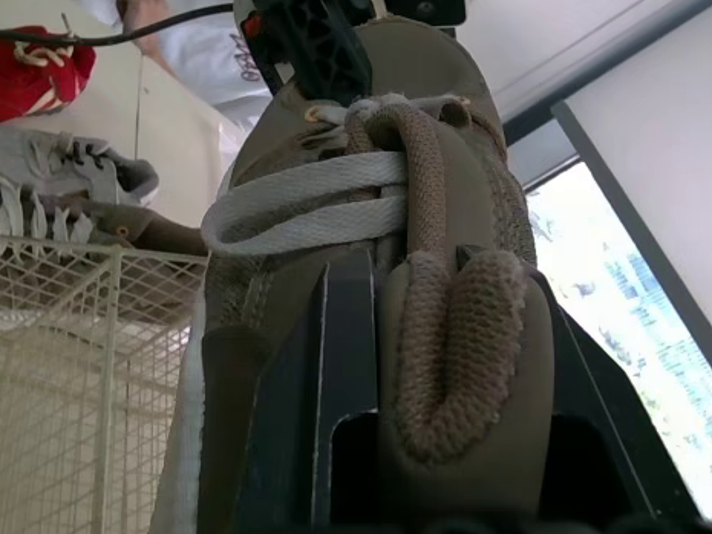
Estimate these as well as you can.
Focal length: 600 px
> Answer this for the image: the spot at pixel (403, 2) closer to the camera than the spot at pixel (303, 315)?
No.
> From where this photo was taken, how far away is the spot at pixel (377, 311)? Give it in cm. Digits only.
7.4
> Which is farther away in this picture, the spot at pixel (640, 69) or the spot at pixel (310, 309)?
spot at pixel (640, 69)
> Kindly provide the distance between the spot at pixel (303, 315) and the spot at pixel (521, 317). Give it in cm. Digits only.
2.6
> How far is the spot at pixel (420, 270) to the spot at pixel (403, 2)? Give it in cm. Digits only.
24.7
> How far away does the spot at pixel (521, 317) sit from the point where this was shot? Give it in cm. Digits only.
6.4
